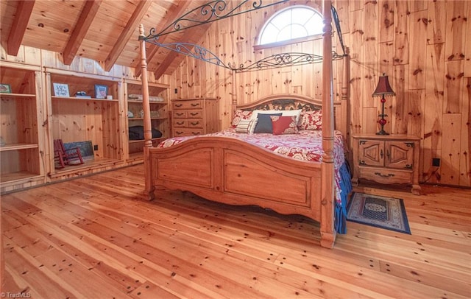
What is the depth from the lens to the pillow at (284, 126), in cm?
323.0
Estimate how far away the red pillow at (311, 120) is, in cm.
350.2
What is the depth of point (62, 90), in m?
3.873
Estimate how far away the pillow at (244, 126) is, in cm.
356.1
